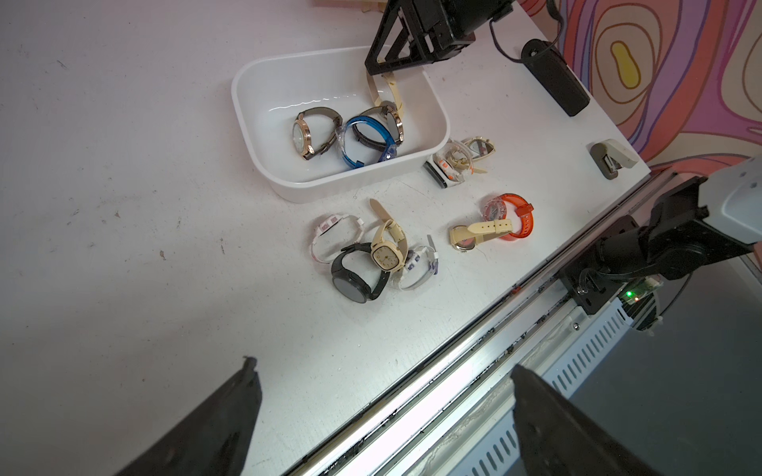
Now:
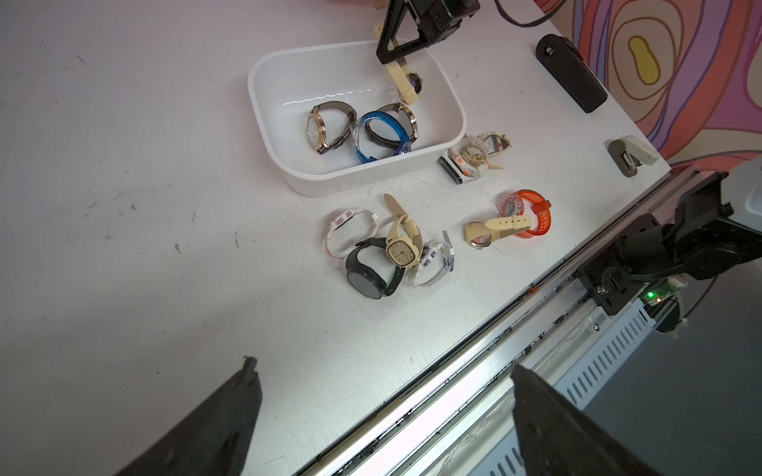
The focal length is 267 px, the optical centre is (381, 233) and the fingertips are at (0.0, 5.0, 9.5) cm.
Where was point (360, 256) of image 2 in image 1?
[345, 261]
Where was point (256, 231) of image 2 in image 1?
[241, 237]
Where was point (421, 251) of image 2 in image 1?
[406, 255]
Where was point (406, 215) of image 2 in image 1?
[391, 219]
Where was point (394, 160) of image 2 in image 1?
[379, 166]
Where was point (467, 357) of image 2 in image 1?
[451, 357]
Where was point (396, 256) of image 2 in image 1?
[381, 261]
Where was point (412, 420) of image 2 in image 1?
[396, 420]
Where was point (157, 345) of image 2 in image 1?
[143, 352]
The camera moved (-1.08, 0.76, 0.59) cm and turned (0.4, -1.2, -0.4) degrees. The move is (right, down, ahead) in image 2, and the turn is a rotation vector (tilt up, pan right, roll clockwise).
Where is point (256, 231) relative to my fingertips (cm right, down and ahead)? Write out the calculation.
Match in image 1: (241, 237)
Lens distortion: small
Without the rotation = (241, 237) rotated by (-0.4, 1.2, 0.4) degrees = (248, 238)
Parallax in x = 248 - 256 = -8 px, too small to triangulate
Depth ~ 29.9 cm
Right of the camera = (x - centre x) * depth / focal length = (256 - 381) * 29.9 / 267 = -14.0 cm
Down from the camera = (y - centre y) * depth / focal length = (231 - 233) * 29.9 / 267 = -0.2 cm
From the fingertips = (right, down, depth) - fingertips = (-14.0, -0.2, 29.9) - (0.0, 5.0, 9.5) = (-14.0, -5.2, 20.4) cm
Would closing now pinch that exact spot? no
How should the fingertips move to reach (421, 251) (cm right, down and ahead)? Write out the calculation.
Match in image 1: (406, 255)
Lens distortion: small
Without the rotation = (406, 255) rotated by (-0.4, 1.2, 0.4) degrees = (412, 257)
Parallax in x = 412 - 421 = -9 px, too small to triangulate
Depth ~ 31.6 cm
Right of the camera ~ 4.7 cm
Down from the camera ~ 1.9 cm
From the fingertips = (right, down, depth) - fingertips = (4.7, 1.9, 31.6) - (0.0, 5.0, 9.5) = (4.7, -3.1, 22.1) cm
Would closing now pinch that exact spot? no
